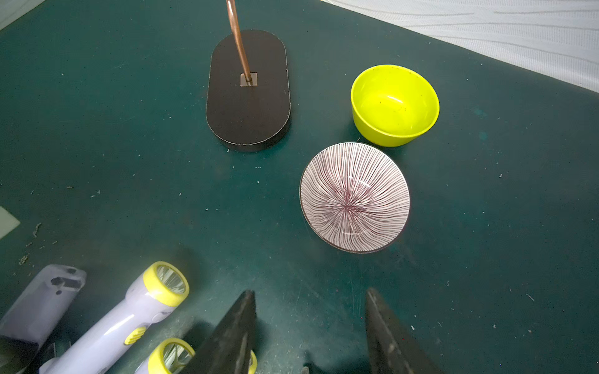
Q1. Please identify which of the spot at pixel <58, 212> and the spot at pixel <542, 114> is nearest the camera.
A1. The spot at pixel <58, 212> is the nearer one.

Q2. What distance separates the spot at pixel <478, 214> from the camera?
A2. That's 10.9 inches.

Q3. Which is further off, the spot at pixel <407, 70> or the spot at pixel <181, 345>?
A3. The spot at pixel <407, 70> is the farther one.

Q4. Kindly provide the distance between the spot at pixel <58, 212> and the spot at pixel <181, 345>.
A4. That's roughly 9.0 inches.

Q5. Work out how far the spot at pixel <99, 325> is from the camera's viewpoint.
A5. I'd estimate 7.7 inches.

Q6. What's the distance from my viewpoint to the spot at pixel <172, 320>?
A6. Roughly 8.8 inches from the viewpoint.

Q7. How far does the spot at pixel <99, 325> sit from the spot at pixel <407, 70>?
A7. 17.7 inches

